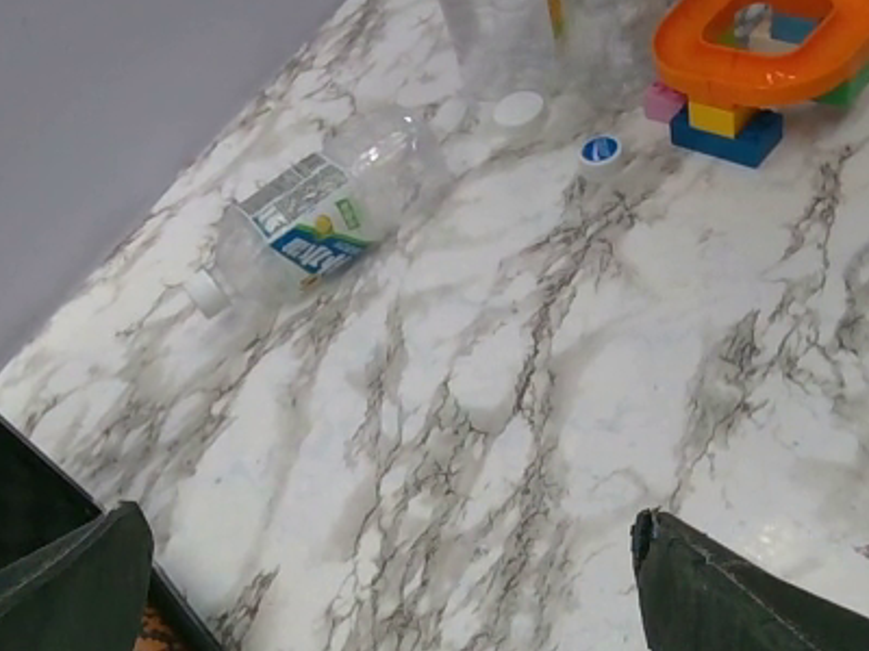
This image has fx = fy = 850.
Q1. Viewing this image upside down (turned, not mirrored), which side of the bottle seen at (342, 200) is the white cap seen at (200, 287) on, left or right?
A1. Right.

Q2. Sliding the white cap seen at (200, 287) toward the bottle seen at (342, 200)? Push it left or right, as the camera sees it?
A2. Right.

